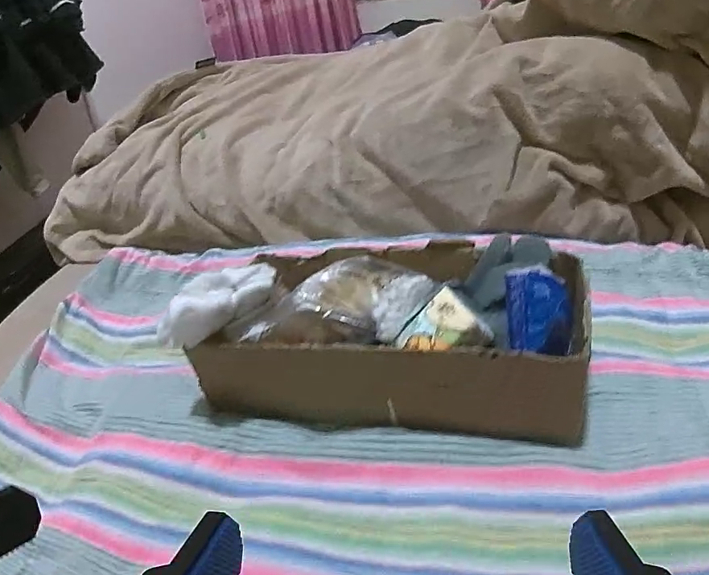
greater camera distance (the spot at (28,99), the spot at (358,281)) ... The spot at (28,99).
greater camera distance (the spot at (12,188), the spot at (78,230)) ... The spot at (12,188).
greater camera distance (the spot at (35,111), the spot at (688,356)) ... The spot at (35,111).
Euclidean the spot at (358,281)–the spot at (28,99) ... 165.1 centimeters.
lens-to-spot at (285,531) distance ... 24.5 centimeters.
the spot at (12,188) ↔ the spot at (285,531) distance ... 190.8 centimeters.
